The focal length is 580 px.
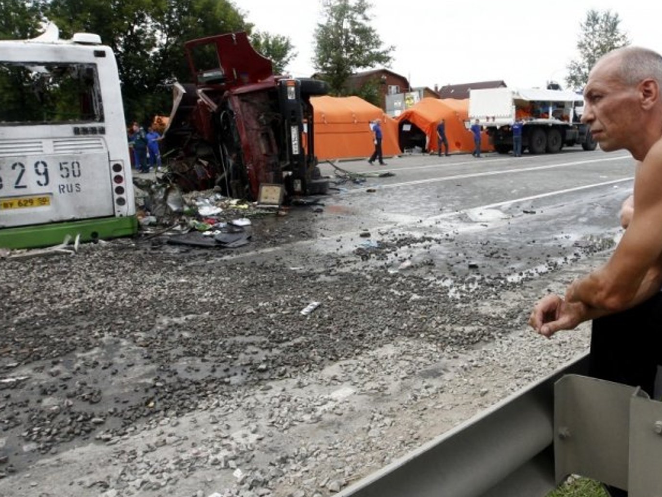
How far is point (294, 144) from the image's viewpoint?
12076 mm

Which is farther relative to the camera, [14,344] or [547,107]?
[547,107]

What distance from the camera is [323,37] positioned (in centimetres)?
4710

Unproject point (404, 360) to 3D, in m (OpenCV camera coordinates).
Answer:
(0.55, 0.83, 4.29)

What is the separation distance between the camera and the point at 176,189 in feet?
34.2

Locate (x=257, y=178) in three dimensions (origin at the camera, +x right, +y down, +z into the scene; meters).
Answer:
(-1.49, -1.46, 12.09)

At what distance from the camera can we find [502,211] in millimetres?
10660

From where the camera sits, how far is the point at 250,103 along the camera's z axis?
11.6 m

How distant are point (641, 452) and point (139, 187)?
1037 centimetres

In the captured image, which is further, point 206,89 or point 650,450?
point 206,89

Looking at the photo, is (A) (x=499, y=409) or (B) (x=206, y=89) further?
(B) (x=206, y=89)

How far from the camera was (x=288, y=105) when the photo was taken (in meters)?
11.6

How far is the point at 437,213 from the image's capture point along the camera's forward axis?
34.9ft

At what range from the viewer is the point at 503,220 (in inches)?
385

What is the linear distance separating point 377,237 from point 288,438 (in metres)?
5.52

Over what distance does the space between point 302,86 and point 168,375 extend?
8683 mm

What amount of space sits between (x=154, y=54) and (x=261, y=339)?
2742 centimetres

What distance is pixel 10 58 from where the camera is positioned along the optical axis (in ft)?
25.1

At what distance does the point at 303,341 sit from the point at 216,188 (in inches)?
350

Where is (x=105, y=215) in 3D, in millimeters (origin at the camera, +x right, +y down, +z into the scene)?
(-3200, -482, 8595)

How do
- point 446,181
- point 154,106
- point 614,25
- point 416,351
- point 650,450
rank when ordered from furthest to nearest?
point 614,25 → point 154,106 → point 446,181 → point 416,351 → point 650,450

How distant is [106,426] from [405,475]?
271cm

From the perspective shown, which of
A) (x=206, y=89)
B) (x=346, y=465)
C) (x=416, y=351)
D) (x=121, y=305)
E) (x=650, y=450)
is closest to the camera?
(x=650, y=450)
